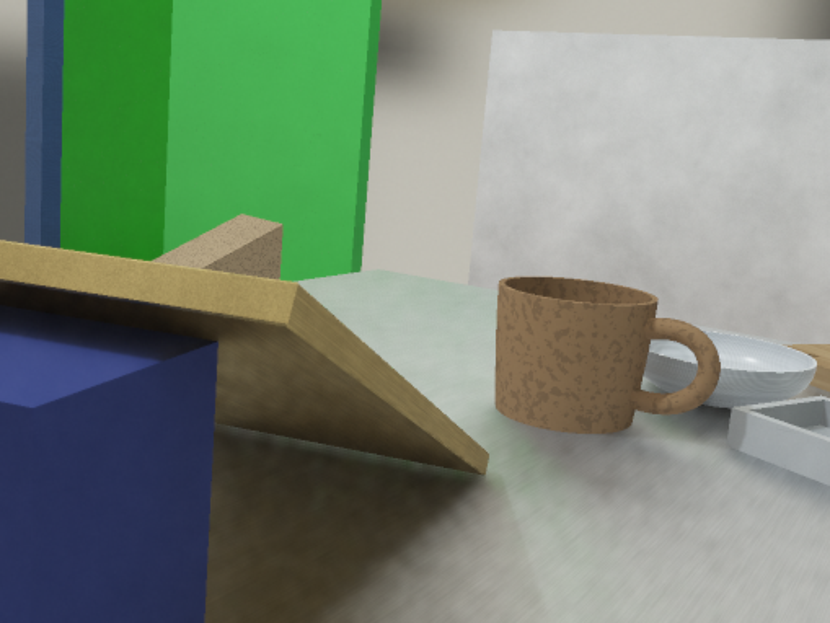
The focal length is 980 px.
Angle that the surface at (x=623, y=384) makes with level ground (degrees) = 85
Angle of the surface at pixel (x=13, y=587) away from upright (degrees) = 0
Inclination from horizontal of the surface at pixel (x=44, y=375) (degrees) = 0
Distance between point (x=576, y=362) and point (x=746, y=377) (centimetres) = 10.4
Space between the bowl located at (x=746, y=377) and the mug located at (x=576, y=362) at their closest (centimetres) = 2.3
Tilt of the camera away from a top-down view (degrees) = 79
